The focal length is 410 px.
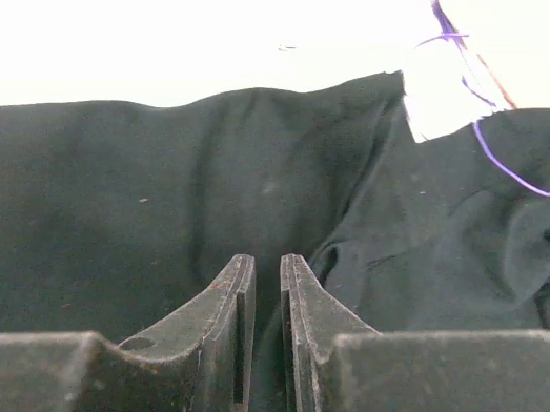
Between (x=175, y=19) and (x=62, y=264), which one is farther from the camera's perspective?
(x=175, y=19)

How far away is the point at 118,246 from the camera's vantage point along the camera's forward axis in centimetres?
17.2

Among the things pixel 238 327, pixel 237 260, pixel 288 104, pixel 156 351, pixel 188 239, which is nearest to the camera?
pixel 156 351

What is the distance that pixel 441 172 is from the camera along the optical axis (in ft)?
0.761

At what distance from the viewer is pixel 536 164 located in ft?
0.810

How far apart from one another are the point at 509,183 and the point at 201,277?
18.6cm

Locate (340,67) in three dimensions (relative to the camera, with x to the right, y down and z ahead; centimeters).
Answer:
(3.7, -7.9, 23.4)

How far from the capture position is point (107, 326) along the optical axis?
17.0 cm

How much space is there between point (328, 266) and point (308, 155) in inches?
2.28

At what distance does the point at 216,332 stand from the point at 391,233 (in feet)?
0.509

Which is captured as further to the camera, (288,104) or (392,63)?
(392,63)

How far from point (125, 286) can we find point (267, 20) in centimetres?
15.2

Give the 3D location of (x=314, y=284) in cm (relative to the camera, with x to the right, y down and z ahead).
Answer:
(1.1, 2.1, 10.9)

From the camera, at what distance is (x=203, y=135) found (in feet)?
0.624

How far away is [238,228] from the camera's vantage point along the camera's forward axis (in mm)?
195

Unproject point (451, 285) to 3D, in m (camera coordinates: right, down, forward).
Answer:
(0.096, 0.043, 0.222)

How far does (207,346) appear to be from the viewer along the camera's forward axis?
7.0 cm

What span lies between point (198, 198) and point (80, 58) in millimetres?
81

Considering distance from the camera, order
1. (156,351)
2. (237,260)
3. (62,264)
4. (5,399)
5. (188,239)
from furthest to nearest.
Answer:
(188,239) → (62,264) → (237,260) → (156,351) → (5,399)

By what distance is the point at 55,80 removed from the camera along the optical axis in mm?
182

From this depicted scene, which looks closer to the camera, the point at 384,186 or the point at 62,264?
the point at 62,264

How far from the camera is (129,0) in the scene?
194 millimetres

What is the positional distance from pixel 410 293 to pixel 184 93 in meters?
0.153
